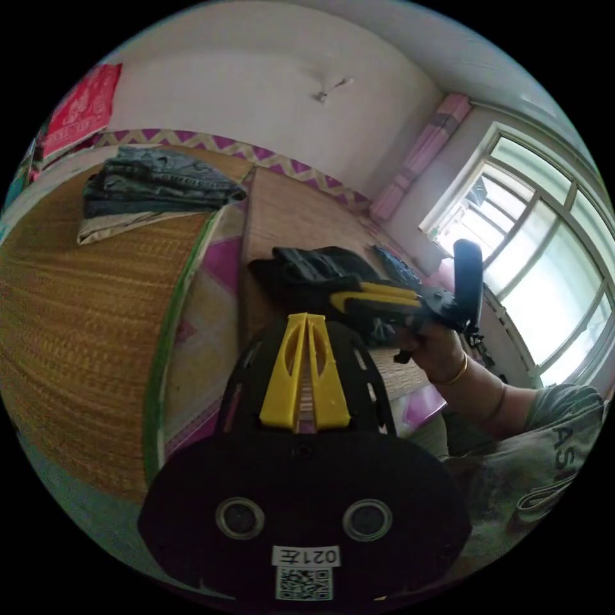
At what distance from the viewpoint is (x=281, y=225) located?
574 millimetres

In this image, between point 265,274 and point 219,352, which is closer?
point 219,352

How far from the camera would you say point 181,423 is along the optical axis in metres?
0.144

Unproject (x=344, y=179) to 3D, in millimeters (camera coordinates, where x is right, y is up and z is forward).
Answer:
(370, 1488, 1693)

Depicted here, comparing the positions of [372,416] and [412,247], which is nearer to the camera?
[372,416]

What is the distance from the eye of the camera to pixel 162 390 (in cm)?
14.7

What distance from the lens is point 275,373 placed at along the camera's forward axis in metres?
0.079

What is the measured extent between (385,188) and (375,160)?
1.200ft

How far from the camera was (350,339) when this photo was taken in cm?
9.9

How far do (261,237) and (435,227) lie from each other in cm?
177.5

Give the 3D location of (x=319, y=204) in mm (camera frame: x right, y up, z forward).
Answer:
(60, 751, 1143)

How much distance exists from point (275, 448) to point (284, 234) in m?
0.573

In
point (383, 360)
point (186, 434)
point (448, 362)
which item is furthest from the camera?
point (383, 360)

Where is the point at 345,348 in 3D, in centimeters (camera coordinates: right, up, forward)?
(1.8, -1.9, 9.3)

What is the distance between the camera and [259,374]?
78 mm

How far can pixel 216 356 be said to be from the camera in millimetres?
222

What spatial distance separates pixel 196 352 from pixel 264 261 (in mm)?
214

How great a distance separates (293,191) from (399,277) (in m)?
0.909

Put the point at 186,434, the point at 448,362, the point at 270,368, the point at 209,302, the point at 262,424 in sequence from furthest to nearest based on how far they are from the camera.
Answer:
the point at 209,302
the point at 448,362
the point at 186,434
the point at 270,368
the point at 262,424

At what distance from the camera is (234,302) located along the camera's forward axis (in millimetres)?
295

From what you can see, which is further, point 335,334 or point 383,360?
point 383,360

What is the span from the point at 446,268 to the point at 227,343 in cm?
131.1

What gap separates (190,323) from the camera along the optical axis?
9.01 inches
